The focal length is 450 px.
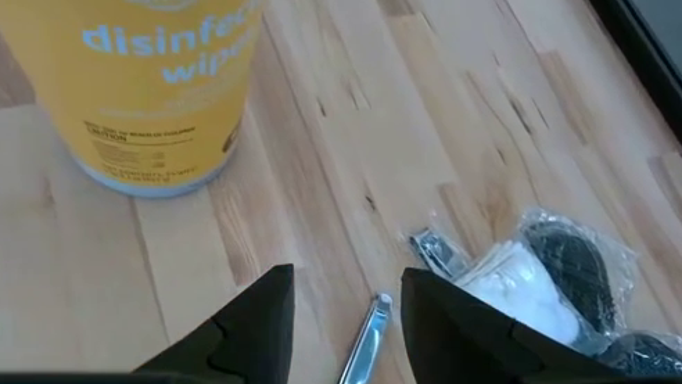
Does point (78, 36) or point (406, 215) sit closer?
point (78, 36)

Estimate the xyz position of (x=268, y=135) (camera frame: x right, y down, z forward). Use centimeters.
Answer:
(-5.0, -3.9, 30.5)

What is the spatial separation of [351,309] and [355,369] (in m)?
0.035

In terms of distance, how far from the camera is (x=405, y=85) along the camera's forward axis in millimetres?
356

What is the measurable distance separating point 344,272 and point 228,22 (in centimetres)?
17.2

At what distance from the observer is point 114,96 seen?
0.168 metres

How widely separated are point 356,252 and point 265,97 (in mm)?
126

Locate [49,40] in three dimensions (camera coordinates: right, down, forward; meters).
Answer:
(-0.097, -0.050, 0.143)

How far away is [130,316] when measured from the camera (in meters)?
0.237

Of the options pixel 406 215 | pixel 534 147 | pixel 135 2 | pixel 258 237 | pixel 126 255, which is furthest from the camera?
pixel 534 147

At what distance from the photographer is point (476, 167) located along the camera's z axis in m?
0.345

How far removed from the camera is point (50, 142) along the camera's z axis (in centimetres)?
26.0

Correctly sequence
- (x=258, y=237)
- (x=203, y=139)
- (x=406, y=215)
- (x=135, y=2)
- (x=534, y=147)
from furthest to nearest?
(x=534, y=147)
(x=406, y=215)
(x=258, y=237)
(x=203, y=139)
(x=135, y=2)

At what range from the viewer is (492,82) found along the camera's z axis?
38.3 cm

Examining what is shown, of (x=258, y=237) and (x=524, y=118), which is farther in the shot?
(x=524, y=118)

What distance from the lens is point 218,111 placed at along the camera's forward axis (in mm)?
209

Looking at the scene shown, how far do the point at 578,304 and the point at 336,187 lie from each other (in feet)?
0.597

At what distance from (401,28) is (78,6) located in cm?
29.2

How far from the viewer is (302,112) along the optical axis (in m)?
0.320

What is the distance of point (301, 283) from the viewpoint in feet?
0.894

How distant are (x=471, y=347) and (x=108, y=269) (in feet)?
0.756

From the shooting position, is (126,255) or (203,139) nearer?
(203,139)

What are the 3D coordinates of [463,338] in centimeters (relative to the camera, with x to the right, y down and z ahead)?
(2.0, 2.4, 7.3)
